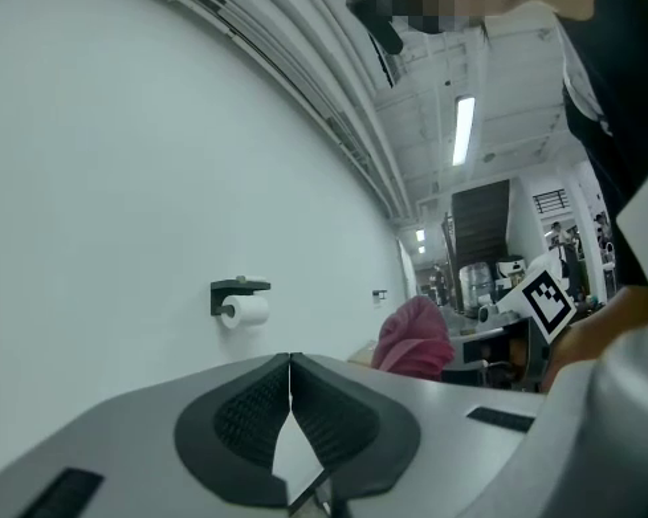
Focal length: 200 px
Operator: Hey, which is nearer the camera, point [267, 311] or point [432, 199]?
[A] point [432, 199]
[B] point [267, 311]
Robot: B
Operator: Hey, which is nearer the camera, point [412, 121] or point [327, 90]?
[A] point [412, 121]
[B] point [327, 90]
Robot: B
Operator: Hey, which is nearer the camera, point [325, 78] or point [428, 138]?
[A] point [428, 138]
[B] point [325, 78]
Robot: B
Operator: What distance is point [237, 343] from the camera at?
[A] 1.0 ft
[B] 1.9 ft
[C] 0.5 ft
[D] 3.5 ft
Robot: B
